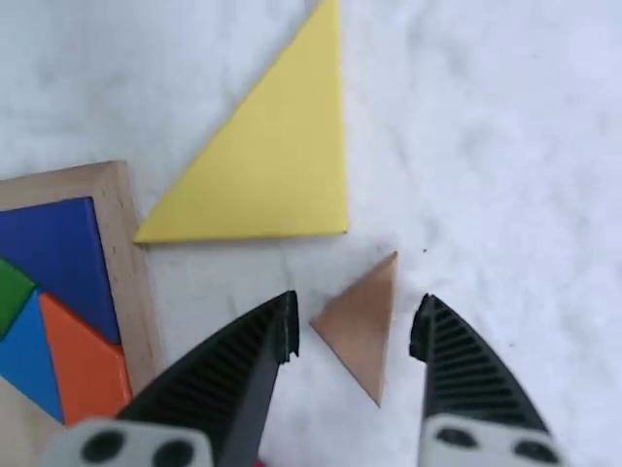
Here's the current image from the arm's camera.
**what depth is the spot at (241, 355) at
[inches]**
3.9 inches.

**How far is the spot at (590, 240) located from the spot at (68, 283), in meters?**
0.161 meters.

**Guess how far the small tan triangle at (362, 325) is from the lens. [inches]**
5.2 inches.

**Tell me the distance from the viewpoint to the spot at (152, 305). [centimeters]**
14.7 centimeters.

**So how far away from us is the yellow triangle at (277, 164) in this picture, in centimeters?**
13.2 centimeters.

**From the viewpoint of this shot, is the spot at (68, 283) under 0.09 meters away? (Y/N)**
N.

